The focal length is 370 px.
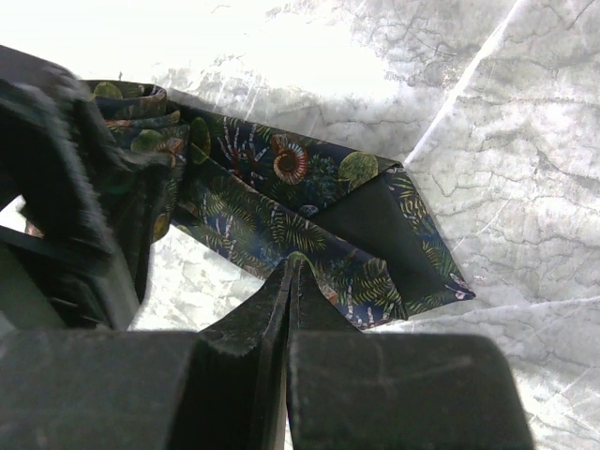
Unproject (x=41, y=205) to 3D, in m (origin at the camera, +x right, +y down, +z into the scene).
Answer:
(-0.064, -0.004, 0.088)

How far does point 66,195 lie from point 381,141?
0.108m

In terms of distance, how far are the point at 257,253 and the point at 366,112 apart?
8.1 cm

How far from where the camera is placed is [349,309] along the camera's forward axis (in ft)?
0.530

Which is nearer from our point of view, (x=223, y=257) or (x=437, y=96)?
(x=437, y=96)

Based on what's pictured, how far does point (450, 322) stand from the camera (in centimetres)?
14.9

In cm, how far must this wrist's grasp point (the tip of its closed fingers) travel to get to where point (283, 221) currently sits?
2.6

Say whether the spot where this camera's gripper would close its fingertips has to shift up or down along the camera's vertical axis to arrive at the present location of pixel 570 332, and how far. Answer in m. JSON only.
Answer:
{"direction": "down", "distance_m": 0.020}

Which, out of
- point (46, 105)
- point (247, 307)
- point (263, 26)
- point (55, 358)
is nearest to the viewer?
point (55, 358)

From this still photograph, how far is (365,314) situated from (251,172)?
8.3cm

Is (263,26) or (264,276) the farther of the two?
(264,276)

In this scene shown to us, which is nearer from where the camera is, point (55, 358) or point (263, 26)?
point (55, 358)

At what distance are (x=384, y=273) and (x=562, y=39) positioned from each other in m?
0.098

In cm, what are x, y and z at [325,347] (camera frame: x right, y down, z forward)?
(0.2, 1.1, 3.3)

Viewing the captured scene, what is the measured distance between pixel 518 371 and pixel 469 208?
0.217ft

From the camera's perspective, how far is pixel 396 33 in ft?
0.438

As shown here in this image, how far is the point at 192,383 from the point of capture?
0.035m

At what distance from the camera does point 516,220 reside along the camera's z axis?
0.421 ft

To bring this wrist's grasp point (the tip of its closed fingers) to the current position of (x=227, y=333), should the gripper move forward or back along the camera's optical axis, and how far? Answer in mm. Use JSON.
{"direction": "back", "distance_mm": 73}

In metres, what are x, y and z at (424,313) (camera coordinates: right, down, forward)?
(0.049, 0.038, 0.154)

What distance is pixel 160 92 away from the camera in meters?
0.174

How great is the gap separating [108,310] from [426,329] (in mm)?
121

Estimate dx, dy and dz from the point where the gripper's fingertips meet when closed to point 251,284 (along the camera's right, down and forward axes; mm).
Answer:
(-25, 15, 50)

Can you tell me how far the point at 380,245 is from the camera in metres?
0.152

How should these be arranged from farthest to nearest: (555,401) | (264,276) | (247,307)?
(264,276) → (555,401) → (247,307)

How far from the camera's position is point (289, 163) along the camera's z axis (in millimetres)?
162

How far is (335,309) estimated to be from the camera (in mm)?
93
